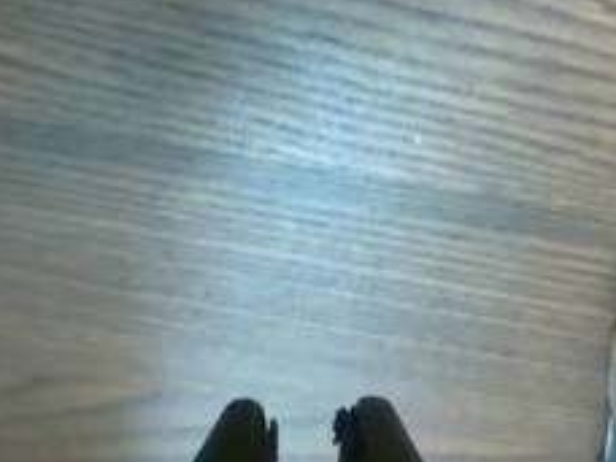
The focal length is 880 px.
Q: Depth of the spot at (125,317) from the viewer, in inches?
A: roughly 9.4 in
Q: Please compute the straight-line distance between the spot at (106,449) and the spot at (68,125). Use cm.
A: roughly 12.4 cm
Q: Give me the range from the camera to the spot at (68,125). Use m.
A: roughly 0.195 m
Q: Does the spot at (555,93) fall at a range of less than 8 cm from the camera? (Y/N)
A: N
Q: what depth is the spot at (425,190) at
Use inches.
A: roughly 8.1 in
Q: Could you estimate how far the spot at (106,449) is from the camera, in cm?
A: roughly 27.9 cm
